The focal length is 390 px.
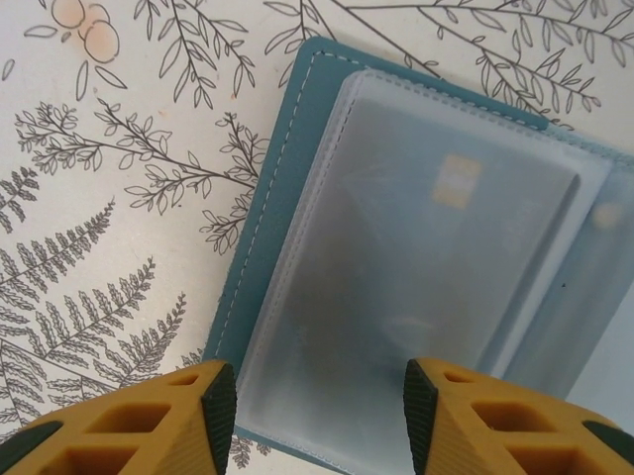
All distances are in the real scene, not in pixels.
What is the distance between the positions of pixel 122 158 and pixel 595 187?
118 millimetres

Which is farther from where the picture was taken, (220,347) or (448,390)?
(220,347)

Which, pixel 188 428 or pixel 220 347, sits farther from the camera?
pixel 220 347

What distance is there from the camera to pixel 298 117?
0.310ft

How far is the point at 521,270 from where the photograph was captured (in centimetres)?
9.8

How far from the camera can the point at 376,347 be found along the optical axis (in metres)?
0.105

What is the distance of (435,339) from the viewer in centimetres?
10.3

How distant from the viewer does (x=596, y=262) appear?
0.316 ft

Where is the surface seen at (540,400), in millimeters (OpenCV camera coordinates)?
(40, 29, 69)

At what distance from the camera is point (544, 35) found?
0.292 feet

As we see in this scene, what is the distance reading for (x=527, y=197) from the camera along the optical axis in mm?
95

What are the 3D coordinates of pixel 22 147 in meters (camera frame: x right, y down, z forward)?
(-0.077, -0.023, 0.101)

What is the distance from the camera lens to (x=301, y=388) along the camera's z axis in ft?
0.354

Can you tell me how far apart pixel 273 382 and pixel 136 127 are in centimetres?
7.7

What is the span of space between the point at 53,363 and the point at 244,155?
8.3 cm

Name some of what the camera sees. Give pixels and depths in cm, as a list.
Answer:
- floral table (99,198): 10.2 cm
- card holder (282,198): 9.8 cm

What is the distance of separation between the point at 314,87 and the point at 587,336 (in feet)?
0.308
